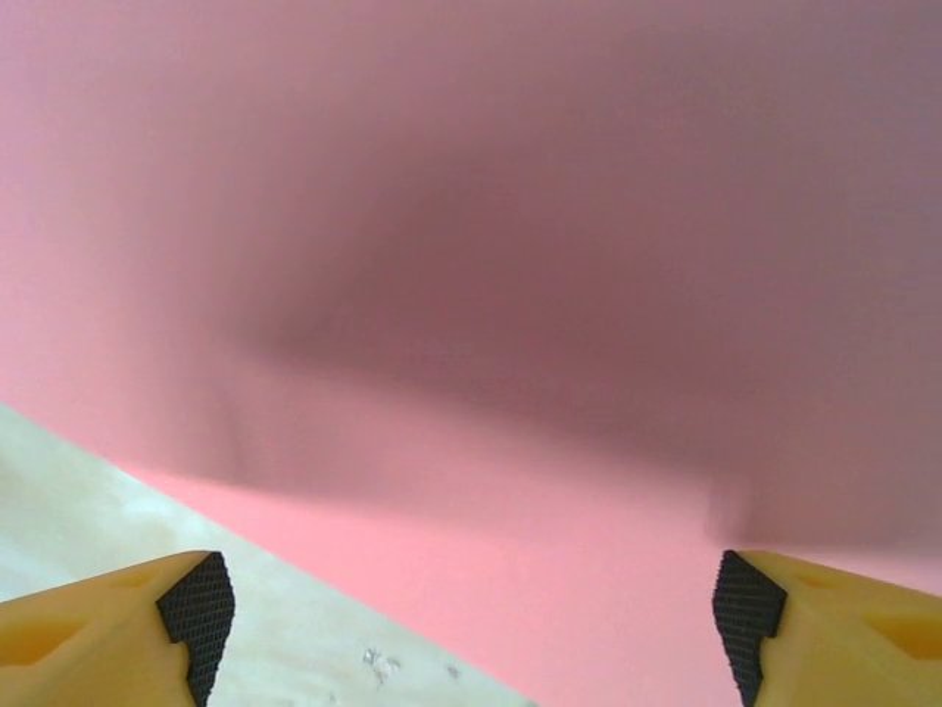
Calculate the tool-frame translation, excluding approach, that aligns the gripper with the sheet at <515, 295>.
Move 0.2 inches to the right and 1.7 inches up.
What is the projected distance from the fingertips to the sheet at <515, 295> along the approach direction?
0.6 inches or so.
